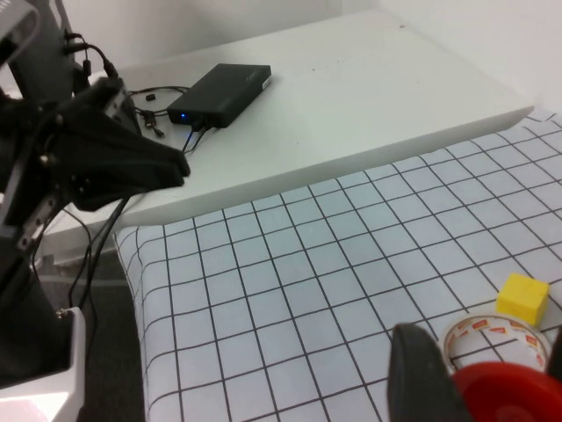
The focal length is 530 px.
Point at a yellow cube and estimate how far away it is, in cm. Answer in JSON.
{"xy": [523, 294], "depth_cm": 45.8}
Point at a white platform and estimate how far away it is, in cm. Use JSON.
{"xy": [352, 74], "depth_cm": 100.6}
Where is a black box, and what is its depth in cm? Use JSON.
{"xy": [229, 88], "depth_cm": 97.4}
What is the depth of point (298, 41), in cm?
120.3
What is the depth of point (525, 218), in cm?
57.6
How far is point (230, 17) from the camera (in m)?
1.409
